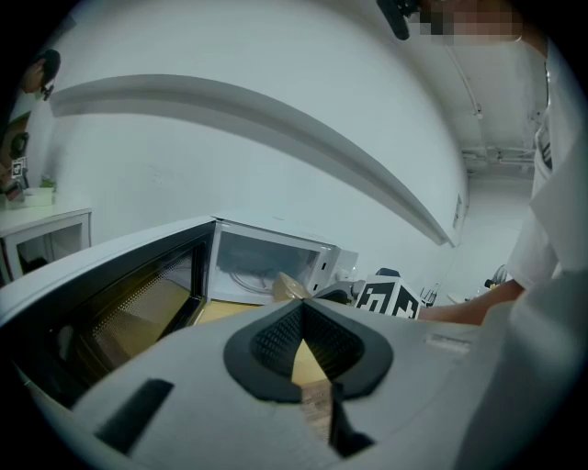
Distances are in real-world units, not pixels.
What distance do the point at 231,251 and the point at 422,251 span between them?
2.086 meters

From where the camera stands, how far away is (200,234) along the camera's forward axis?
22.9 centimetres

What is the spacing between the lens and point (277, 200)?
0.723 metres

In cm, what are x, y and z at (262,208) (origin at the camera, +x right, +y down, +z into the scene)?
(-17.9, -13.4, 70.8)

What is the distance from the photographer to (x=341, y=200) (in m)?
0.852

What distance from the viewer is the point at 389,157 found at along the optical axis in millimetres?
725

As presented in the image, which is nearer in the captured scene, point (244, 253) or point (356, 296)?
point (356, 296)

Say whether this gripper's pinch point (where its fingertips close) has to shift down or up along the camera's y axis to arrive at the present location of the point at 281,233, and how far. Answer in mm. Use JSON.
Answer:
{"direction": "up", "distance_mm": 55}

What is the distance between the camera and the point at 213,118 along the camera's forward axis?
51.9cm

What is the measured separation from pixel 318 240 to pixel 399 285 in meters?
0.286

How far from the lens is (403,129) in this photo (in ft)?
2.378

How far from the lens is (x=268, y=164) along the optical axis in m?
0.667

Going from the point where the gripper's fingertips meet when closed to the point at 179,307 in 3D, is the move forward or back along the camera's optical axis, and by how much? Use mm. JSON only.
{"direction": "forward", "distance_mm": 99}

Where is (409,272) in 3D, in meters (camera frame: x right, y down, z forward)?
(1.388, 0.469, 1.399)

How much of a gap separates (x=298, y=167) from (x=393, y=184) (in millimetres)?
760

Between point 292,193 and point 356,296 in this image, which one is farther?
point 292,193

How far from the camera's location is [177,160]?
513 mm

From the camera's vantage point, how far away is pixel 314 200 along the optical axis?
0.792m

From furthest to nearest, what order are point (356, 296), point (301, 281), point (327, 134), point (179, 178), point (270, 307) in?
point (327, 134), point (179, 178), point (301, 281), point (356, 296), point (270, 307)

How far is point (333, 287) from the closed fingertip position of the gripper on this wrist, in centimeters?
18.0

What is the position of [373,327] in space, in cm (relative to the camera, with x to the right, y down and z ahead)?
(4.2, 5.0, 6.1)

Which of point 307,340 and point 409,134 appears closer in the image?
point 307,340

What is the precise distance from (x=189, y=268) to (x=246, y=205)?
1.620ft

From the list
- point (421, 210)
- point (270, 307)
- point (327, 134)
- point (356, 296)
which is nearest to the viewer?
point (270, 307)

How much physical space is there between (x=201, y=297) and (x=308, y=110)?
819 millimetres

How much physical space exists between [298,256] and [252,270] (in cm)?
18.8

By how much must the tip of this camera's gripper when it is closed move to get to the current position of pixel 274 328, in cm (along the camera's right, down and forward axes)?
(-2.1, 0.2, -3.8)
